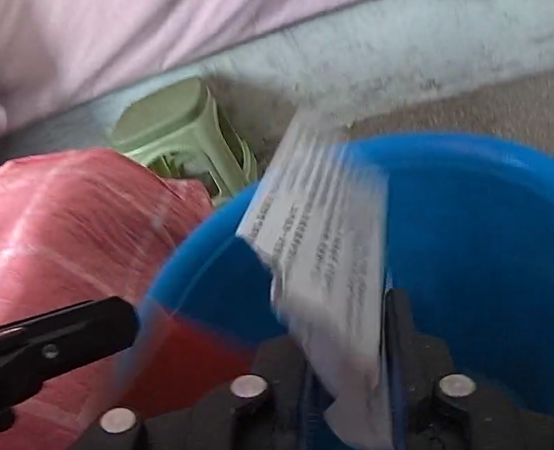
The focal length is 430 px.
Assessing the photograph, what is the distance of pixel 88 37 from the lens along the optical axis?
2.895ft

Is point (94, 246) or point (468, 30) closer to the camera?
point (94, 246)

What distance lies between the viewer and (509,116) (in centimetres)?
92.3

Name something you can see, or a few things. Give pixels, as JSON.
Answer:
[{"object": "blurred red cup", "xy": [190, 360]}, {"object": "crumpled printed white paper", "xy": [330, 243]}]

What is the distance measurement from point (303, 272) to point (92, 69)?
103.9cm

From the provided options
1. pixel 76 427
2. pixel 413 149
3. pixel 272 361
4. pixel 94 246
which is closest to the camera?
pixel 272 361

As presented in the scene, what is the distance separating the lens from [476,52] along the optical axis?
0.974 m

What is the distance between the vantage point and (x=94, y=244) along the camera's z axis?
0.275 m

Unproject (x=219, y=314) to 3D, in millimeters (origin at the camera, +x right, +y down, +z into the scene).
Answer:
(-37, 55, 260)

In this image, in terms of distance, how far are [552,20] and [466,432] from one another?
49.09 inches

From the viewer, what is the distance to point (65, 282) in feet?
0.757

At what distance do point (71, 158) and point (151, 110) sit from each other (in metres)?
0.612

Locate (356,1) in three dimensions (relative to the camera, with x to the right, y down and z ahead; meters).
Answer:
(0.170, -0.519, 0.885)

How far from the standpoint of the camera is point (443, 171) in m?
0.239

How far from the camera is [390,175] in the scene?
0.258m

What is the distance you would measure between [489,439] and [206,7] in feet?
3.184

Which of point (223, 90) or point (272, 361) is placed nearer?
point (272, 361)

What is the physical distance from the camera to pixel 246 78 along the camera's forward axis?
1.026m
